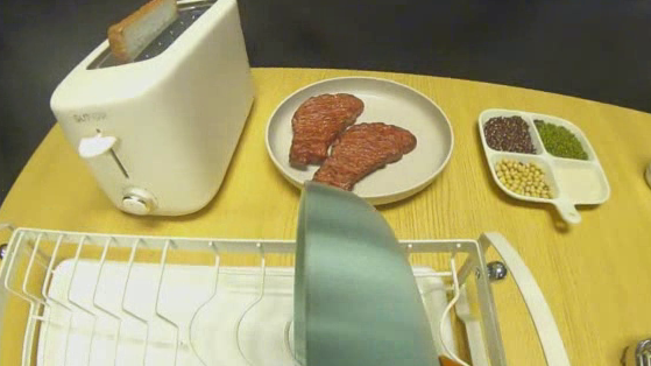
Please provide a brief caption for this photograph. A toaster, a plate of meat, a divided dish and a dish rack are arranged on a table.
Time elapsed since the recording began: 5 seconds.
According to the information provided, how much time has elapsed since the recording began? 5 seconds
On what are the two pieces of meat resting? On a round, light-coloured plate
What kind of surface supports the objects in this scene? The objects are on a yellowish table with a wood-grain surface.
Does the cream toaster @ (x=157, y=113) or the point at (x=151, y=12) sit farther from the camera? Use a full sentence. Between the cream toaster @ (x=157, y=113) and the point at (x=151, y=12), the one lying at greater depth is the point at (x=151, y=12).
